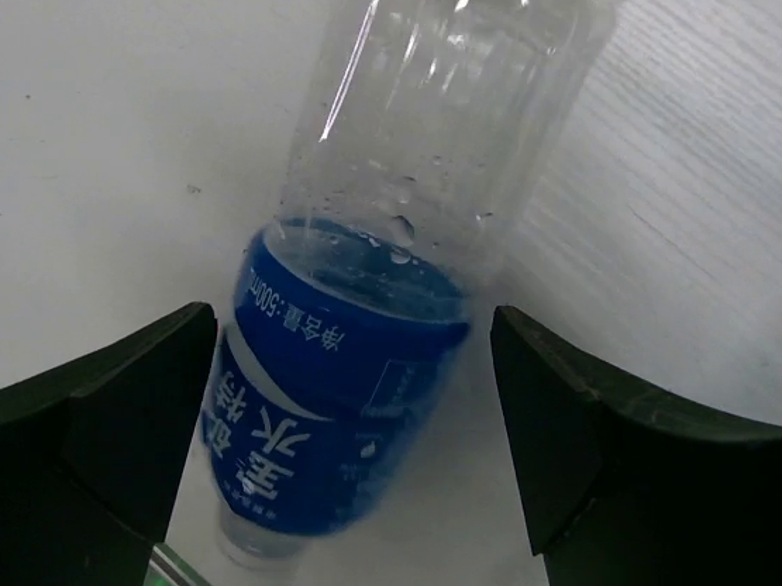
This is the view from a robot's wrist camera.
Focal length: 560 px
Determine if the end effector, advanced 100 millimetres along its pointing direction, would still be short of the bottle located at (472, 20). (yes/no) No.
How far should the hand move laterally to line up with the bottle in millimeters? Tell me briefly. Looks like 35 millimetres right.
